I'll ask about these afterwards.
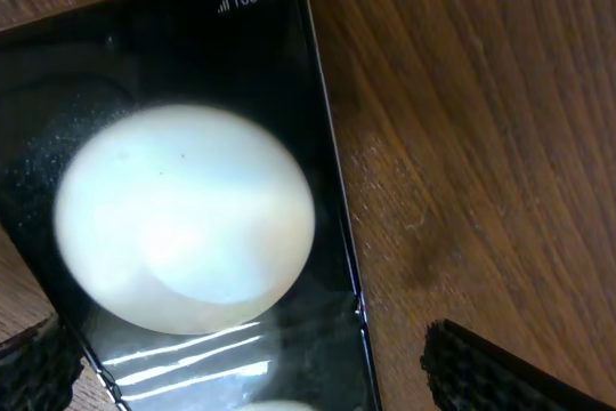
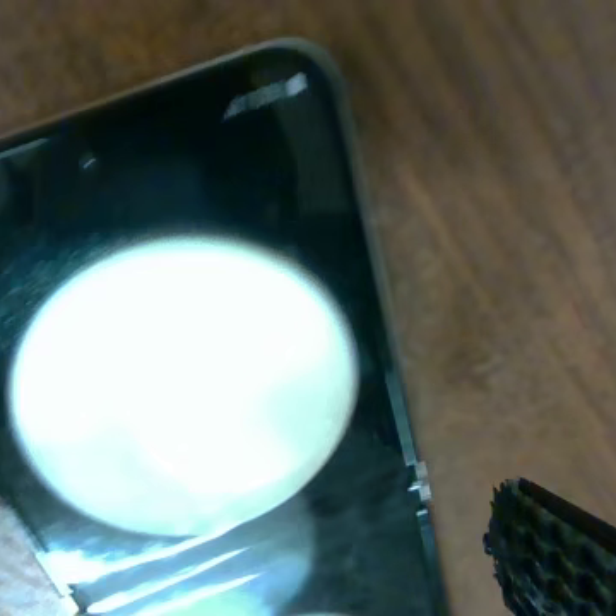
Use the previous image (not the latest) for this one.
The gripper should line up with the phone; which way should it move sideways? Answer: Left
